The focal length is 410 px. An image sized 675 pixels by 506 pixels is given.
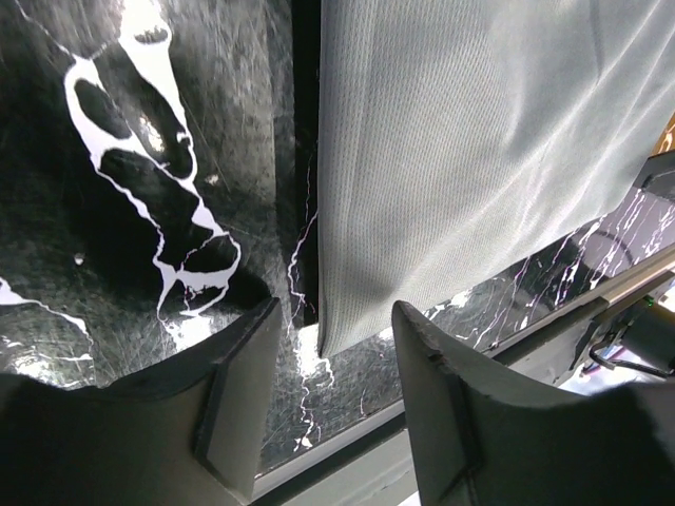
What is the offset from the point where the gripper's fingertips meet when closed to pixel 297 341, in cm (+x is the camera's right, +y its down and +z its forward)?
(-1.5, 1.6, 2.1)

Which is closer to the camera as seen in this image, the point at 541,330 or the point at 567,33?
the point at 567,33

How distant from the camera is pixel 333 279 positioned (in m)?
0.137

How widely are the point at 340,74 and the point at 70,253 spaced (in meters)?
0.080

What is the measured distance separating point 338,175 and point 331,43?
3.3 centimetres

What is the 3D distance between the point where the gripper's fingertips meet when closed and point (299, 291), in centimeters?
1.6

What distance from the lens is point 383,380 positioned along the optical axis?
0.231 metres

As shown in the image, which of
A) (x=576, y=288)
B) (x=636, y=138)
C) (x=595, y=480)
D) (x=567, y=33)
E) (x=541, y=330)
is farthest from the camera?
(x=541, y=330)

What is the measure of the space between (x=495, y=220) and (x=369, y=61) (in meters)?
0.095

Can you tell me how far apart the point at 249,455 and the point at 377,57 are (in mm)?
107

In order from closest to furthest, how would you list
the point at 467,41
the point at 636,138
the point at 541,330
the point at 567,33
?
the point at 467,41 < the point at 567,33 < the point at 636,138 < the point at 541,330

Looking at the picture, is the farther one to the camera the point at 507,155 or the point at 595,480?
the point at 507,155

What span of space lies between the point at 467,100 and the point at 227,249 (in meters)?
0.085

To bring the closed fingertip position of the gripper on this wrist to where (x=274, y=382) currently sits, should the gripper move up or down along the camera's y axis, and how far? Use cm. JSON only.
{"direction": "down", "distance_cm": 3.4}

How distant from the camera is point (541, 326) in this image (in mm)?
361

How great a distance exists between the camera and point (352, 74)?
100mm

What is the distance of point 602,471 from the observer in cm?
3.8

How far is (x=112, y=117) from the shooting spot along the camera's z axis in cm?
9.2

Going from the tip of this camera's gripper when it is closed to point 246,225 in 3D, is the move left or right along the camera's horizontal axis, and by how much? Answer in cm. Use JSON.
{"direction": "left", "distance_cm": 2.7}

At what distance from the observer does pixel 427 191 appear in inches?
5.27

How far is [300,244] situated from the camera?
0.144 metres

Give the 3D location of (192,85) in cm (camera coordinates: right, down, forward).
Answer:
(-3.5, -4.1, 9.8)

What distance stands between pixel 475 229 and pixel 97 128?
5.19 inches

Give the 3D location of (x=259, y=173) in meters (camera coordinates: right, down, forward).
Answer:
(-0.023, -0.024, 0.121)

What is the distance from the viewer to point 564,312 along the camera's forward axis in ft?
1.202

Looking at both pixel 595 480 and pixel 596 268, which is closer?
pixel 595 480

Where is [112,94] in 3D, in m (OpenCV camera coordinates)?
(-0.050, -0.036, 0.090)
